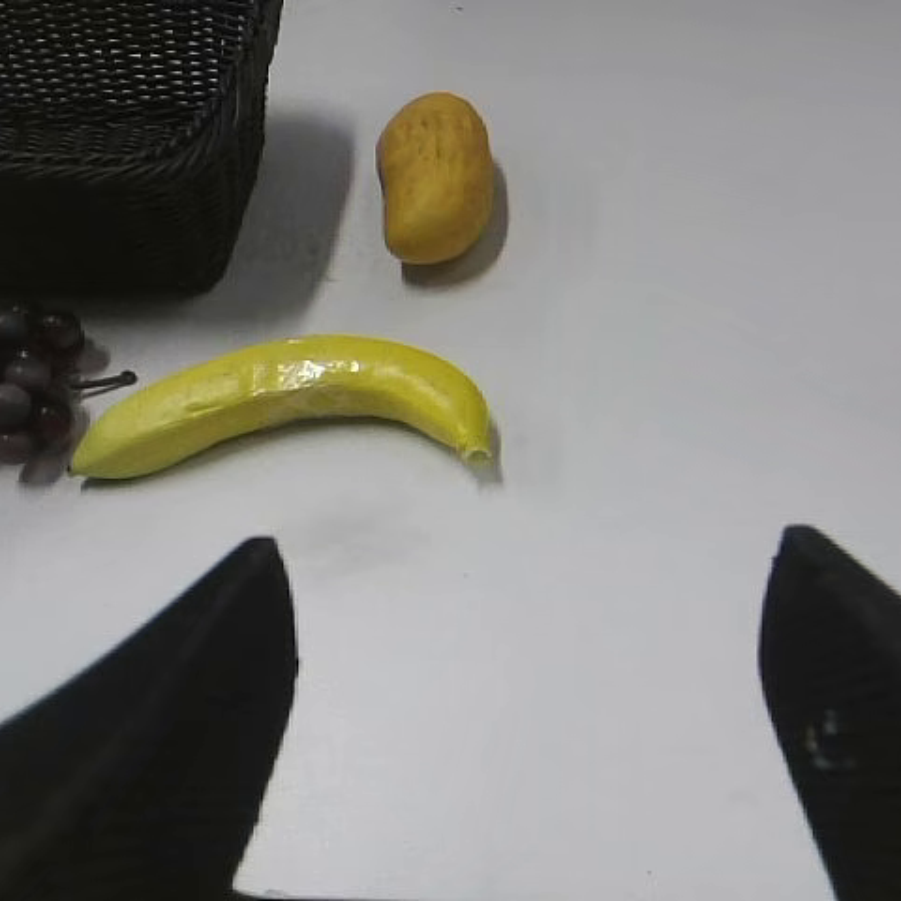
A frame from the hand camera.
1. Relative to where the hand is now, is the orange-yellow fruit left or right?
Left.
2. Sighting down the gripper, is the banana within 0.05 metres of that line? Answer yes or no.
No.
